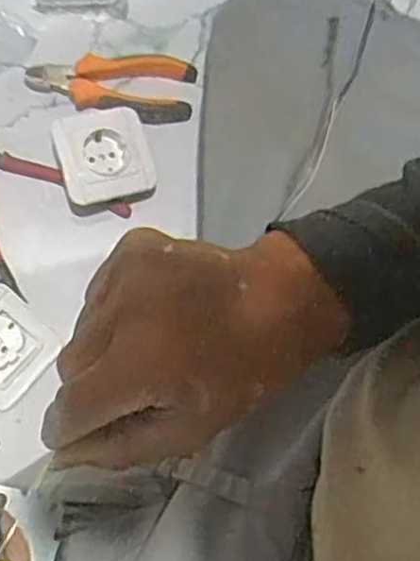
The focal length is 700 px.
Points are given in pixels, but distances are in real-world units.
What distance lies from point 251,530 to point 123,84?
40.2cm

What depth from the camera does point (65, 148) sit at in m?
0.585

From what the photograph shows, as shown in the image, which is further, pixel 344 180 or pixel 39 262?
pixel 39 262

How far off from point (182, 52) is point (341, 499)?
0.458 m

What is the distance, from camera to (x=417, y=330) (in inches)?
14.30

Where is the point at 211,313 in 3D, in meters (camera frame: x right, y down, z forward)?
(0.000, 0.012, 0.293)

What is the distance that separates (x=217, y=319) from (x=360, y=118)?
0.790 ft

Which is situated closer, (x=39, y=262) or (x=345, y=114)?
(x=345, y=114)

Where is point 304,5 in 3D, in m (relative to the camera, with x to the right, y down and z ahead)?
(0.074, -0.218, 0.545)

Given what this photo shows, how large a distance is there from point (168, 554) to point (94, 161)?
0.317 metres

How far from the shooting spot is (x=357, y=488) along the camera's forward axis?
37.3 centimetres

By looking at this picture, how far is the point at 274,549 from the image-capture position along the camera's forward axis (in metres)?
0.430

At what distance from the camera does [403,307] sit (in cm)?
35.8

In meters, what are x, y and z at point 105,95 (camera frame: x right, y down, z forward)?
(-0.096, -0.170, 0.618)

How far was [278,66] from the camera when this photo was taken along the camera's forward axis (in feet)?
1.727

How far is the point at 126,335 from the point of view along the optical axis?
0.907ft

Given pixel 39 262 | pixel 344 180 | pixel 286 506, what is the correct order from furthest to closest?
pixel 39 262 → pixel 344 180 → pixel 286 506

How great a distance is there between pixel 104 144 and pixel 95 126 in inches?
0.76

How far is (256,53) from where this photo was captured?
1.752ft

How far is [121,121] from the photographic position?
60.3cm

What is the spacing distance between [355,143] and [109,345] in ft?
0.887

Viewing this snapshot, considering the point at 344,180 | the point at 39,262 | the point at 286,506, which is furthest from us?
the point at 39,262
